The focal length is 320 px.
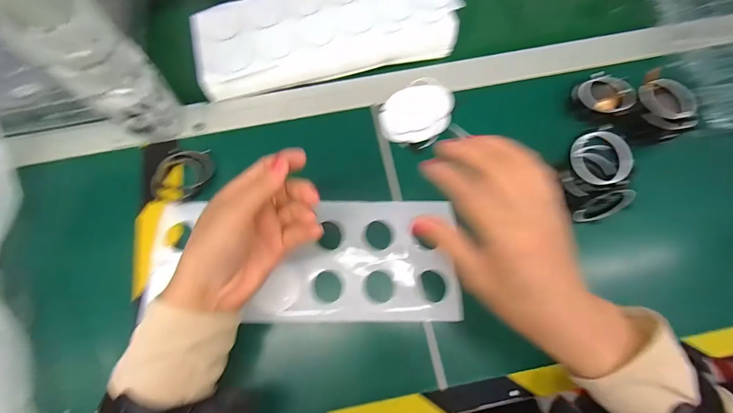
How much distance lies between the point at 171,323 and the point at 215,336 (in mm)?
30

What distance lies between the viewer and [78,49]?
237mm

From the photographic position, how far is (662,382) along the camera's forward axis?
18.5cm

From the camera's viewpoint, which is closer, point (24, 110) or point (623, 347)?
point (623, 347)

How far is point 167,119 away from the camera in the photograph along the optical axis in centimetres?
32.7

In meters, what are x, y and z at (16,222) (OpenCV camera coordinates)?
(-0.313, 0.014, 0.290)

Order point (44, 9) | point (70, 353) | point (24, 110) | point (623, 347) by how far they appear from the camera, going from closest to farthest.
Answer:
point (623, 347), point (44, 9), point (70, 353), point (24, 110)

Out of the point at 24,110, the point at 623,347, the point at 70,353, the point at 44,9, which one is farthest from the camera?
the point at 24,110

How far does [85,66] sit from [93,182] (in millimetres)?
143

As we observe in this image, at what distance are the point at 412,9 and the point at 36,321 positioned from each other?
0.469m

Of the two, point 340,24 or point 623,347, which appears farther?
point 340,24

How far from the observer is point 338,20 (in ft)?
1.194

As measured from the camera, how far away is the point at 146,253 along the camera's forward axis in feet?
0.989

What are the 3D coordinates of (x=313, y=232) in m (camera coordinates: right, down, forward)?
(-0.036, 0.018, 0.223)

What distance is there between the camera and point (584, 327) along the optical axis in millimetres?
190

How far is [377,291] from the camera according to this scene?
29.1cm

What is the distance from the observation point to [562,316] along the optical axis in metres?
0.191

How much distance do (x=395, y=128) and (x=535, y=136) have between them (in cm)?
16.9

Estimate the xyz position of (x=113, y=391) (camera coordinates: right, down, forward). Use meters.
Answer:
(-0.159, 0.117, 0.205)

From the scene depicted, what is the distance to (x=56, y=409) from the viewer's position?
0.843 feet

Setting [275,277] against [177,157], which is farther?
[177,157]

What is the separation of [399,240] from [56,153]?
0.371 metres

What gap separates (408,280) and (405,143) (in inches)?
5.50
